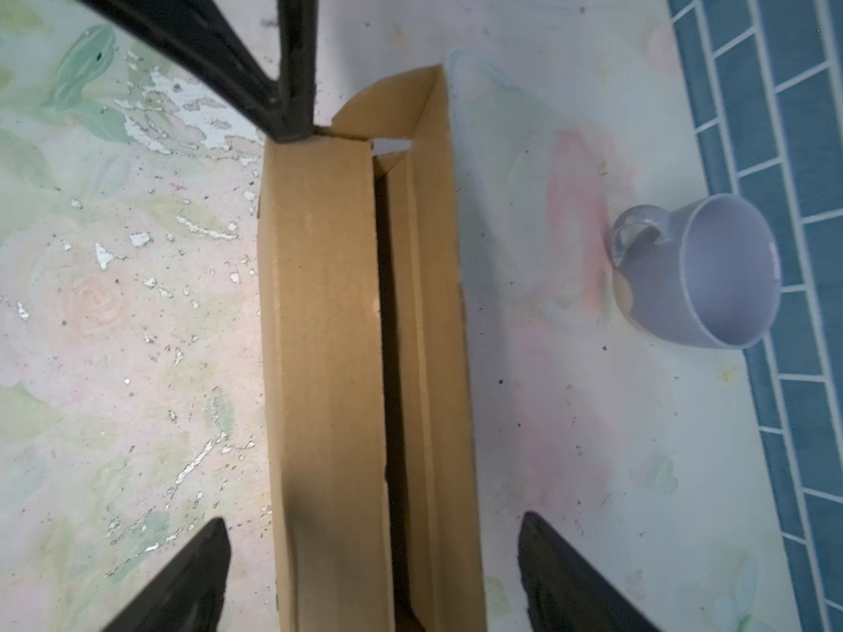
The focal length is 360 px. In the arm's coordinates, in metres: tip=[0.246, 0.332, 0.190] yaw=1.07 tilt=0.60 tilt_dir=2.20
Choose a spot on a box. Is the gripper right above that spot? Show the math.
Box: at (379, 564)
Going straight down, the gripper lands at: (337, 488)
Gap right in the image ≈ 0.014 m
Gap up in the image ≈ -0.026 m
Image right, in the arm's axes = (cos(yaw), sin(yaw)) = (cos(1.07), sin(1.07)) = (0.480, 0.877)
Image up, in the arm's axes = (-sin(yaw), cos(yaw)) = (-0.877, 0.480)
Move = gap right × image right + gap up × image up = 0.014 × (0.480, 0.877) + (-0.026) × (-0.877, 0.480) = (0.030, 0.000) m
New position = tip + move = (0.246, 0.332) + (0.030, 0.000) = (0.276, 0.332) m
Distance to move = √(0.030² + 0.000²) = 0.030 m
Lined up (within 0.02 m)? 0.030 ≥ 0.02, so no
